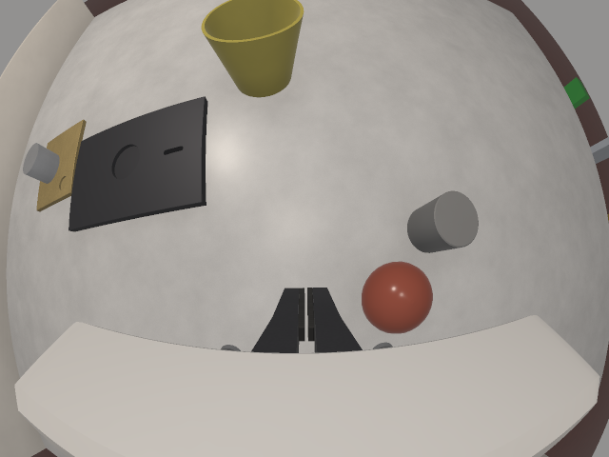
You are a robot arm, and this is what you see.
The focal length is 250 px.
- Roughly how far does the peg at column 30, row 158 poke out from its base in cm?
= 4.5
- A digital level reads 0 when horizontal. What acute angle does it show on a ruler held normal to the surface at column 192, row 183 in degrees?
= 90
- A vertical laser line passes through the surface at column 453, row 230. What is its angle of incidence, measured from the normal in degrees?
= 0
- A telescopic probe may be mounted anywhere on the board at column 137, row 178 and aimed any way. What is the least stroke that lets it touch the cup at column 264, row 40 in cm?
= 3.5
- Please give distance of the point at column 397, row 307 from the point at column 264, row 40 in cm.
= 21.9
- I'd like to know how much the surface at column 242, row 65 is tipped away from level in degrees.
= 81
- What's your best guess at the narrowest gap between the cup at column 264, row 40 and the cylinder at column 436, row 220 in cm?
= 17.7
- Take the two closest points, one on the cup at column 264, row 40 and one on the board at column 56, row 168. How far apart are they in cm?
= 23.7
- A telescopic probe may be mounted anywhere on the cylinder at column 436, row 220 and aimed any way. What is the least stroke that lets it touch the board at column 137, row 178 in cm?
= 18.7
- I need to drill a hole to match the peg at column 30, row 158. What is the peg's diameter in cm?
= 4.6
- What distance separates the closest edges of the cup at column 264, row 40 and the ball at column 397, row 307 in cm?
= 19.5
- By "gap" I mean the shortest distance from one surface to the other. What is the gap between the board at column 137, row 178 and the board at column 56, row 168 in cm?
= 0.7
